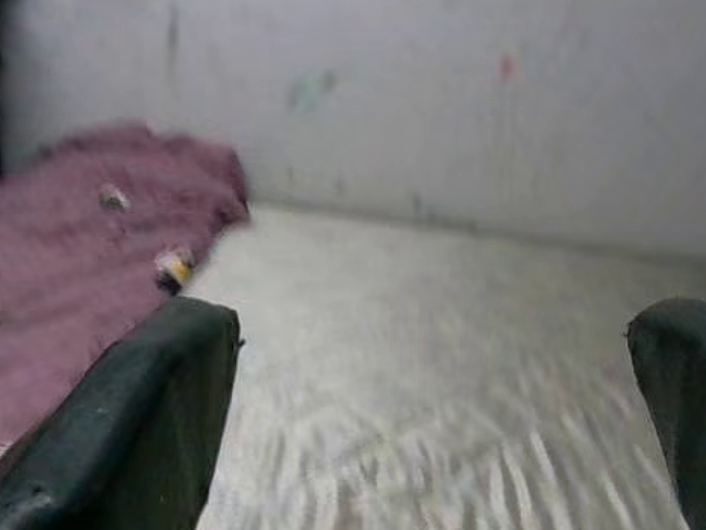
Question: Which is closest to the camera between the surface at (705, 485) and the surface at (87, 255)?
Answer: The surface at (705, 485).

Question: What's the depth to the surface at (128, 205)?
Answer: 47.5 inches.

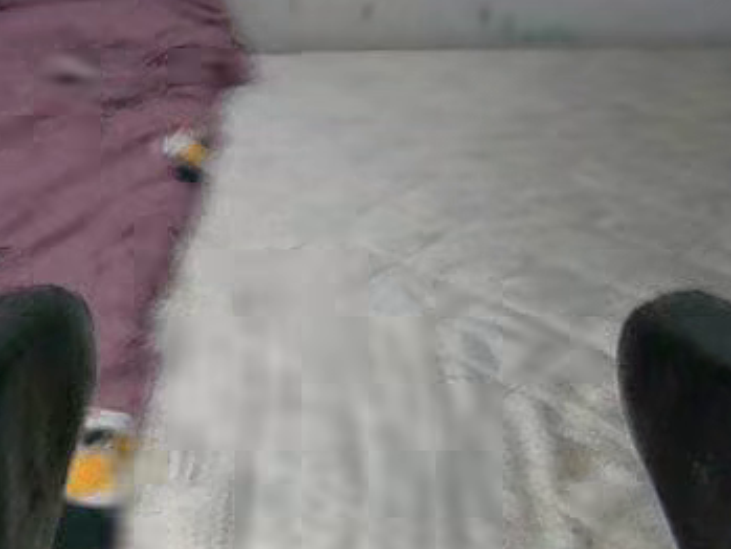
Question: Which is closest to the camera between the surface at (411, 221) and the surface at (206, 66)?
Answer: The surface at (411, 221).

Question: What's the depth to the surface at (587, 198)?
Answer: 37.3 inches.

